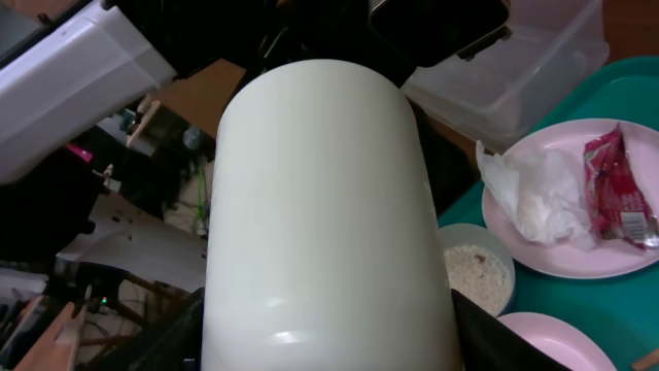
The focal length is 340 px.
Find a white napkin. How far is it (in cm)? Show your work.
Position in the image: (530, 196)
Edges: (500, 204), (577, 182)
Span in the image = sqrt((577 - 500)^2 + (204 - 182)^2) = 80 px
Actual span ≈ 8.4 cm
Distance from the camera = focal length * actual span / span in the image = 340 * 8.4 / 80 = 35.7 cm
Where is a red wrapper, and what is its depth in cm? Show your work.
Position in the image: (618, 191)
Edges: (586, 205), (637, 186)
Span in the image = sqrt((637 - 586)^2 + (205 - 186)^2) = 54 px
Actual span ≈ 5.3 cm
Distance from the camera = focal length * actual span / span in the image = 340 * 5.3 / 54 = 33.4 cm
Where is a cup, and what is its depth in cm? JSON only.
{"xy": [319, 206], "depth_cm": 7.2}
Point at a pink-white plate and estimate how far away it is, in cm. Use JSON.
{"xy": [618, 253], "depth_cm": 31.6}
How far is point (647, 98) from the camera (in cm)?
36.8
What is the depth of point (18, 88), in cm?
19.7
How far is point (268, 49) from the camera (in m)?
0.149
